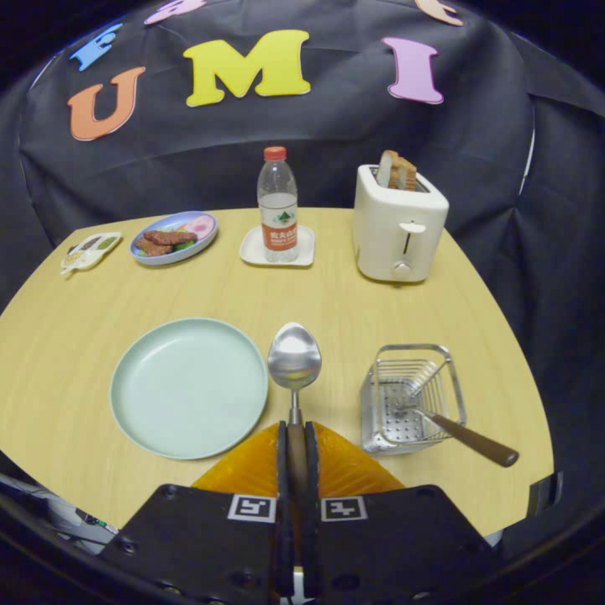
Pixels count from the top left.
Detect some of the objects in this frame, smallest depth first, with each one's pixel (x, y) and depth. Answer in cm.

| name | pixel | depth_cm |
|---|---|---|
| metal wire basket | [402, 378] | 28.9 |
| light green plate | [193, 387] | 30.2 |
| white toaster | [397, 234] | 35.8 |
| plastic water bottle | [276, 186] | 36.7 |
| small white tray | [252, 249] | 51.8 |
| small white tray | [83, 255] | 51.8 |

